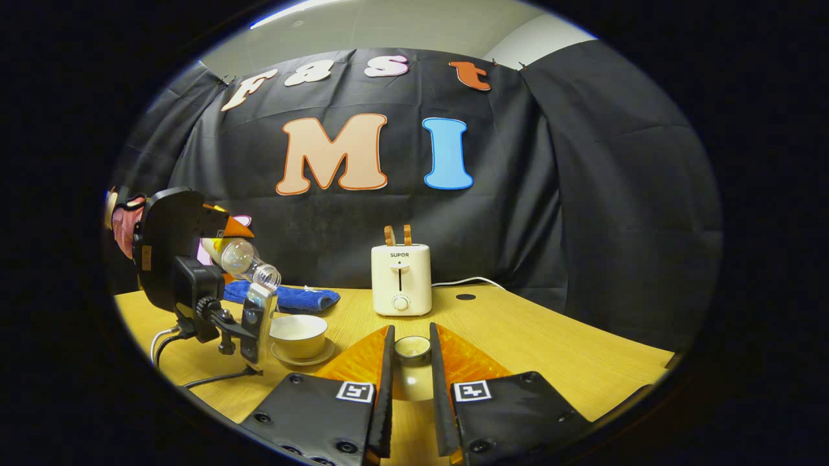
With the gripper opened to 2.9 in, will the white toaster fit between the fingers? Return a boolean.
false
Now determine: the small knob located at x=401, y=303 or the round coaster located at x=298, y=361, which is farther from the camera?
the small knob
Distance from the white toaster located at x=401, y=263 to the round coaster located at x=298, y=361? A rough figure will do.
12 in
